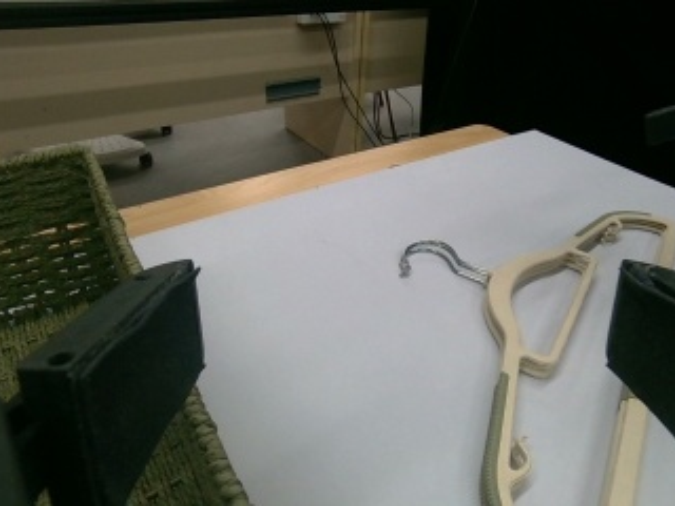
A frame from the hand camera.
Depth of the point at x=530, y=437 from the viewer?
a: 0.27 metres
b: 0.10 metres
c: 0.14 metres
d: 0.19 metres

a

Less than 0.44 metres from the camera: is that where the basket at x=5, y=241 is?
a: Yes
b: No

a

How far does the point at x=334, y=361 lie from the point of view of this shot?
a: 0.49 metres
b: 0.32 metres

b

Depth reading at the point at x=490, y=199?
a: 0.17 metres
b: 0.29 metres
c: 0.51 metres

c

Report the depth value at the point at x=180, y=348.
a: 0.04 metres
b: 0.08 metres
c: 0.17 metres

b

